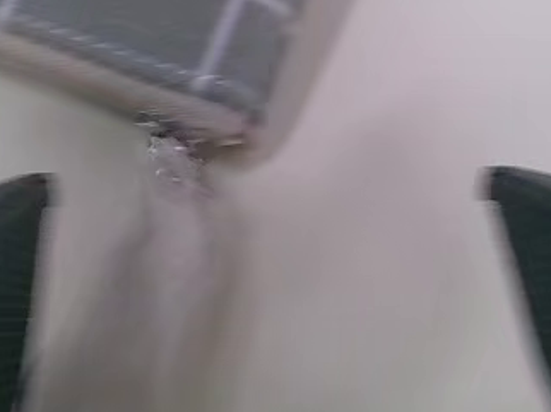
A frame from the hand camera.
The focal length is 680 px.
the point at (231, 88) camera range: 11.5 centimetres
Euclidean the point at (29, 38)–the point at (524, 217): 8.4 centimetres
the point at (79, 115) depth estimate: 12.2 centimetres
